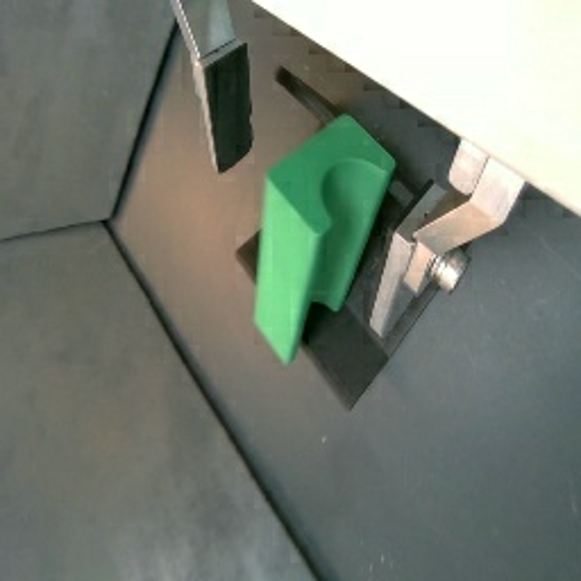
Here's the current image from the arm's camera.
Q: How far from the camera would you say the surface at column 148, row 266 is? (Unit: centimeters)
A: Estimated at 38 cm.
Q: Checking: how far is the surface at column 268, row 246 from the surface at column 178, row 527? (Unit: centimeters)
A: approx 22 cm
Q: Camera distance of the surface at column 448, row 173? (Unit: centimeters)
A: The camera is 22 cm from the surface at column 448, row 173.
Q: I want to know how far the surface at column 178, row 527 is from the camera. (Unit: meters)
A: Approximately 0.30 m.
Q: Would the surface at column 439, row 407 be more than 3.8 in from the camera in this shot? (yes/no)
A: Yes.
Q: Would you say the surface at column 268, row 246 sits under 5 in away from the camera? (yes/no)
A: No.
